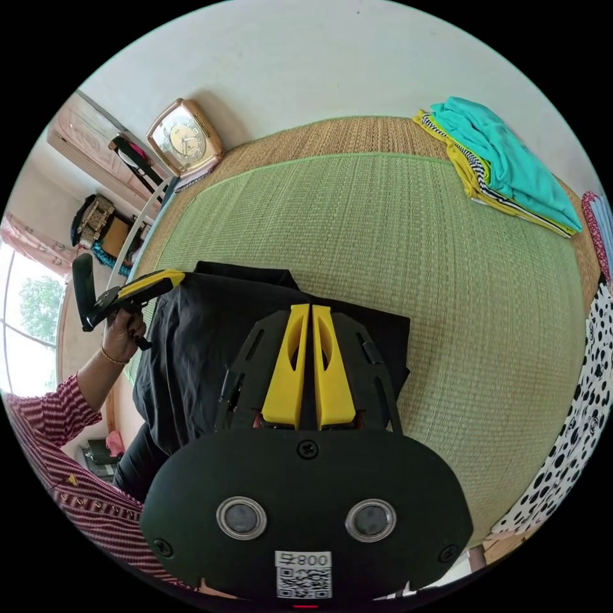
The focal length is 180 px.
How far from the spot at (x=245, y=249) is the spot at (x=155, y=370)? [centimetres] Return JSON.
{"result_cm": 30.9}
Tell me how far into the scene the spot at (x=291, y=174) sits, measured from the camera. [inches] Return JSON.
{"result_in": 12.2}
